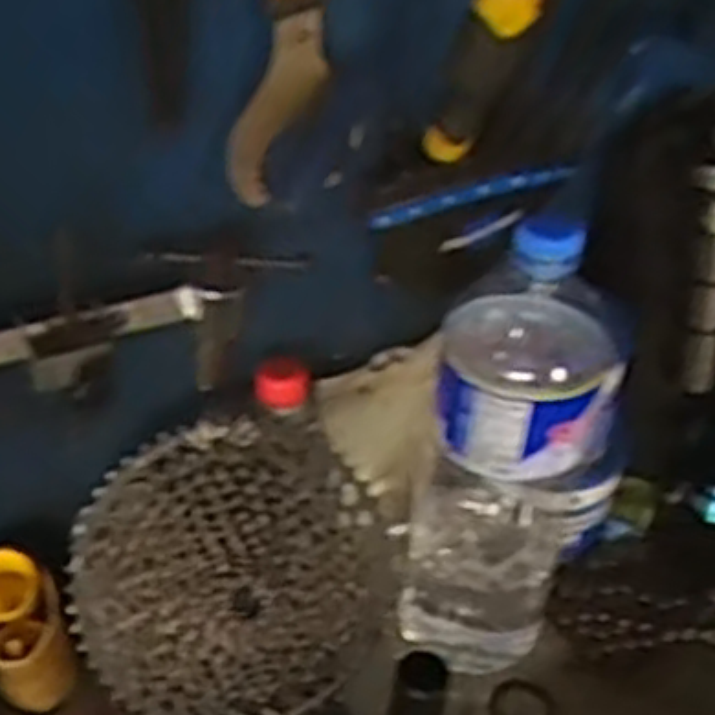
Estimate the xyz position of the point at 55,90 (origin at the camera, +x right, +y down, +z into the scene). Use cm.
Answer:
(-15.0, -13.2, 59.6)

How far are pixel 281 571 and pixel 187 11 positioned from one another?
0.31m

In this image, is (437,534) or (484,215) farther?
(437,534)

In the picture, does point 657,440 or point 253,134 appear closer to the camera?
point 253,134

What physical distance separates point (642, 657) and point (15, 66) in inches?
20.83

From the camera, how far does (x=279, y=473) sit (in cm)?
71.1

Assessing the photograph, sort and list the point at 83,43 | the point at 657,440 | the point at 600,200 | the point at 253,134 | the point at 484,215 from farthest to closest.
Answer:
the point at 657,440
the point at 600,200
the point at 484,215
the point at 253,134
the point at 83,43

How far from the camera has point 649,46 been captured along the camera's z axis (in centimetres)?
70.7

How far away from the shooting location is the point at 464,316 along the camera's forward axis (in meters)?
0.70

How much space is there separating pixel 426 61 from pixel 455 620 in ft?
1.14

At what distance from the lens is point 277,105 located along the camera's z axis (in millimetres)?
645

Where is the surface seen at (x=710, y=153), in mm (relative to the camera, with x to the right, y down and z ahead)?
(204, -118, 762)

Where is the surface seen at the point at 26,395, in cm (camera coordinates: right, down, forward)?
(-17.9, 2.0, 63.2)

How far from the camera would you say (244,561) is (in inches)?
27.00

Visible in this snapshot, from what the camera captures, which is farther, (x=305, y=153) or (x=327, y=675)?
(x=327, y=675)

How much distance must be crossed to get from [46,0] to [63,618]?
0.35m

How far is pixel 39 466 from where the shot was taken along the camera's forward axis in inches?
27.02

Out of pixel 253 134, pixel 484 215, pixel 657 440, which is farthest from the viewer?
pixel 657 440

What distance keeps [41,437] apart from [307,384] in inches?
6.69

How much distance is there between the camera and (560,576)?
836mm

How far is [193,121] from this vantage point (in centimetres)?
62.7

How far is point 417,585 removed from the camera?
79.5cm

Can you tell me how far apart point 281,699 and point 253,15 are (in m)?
0.40
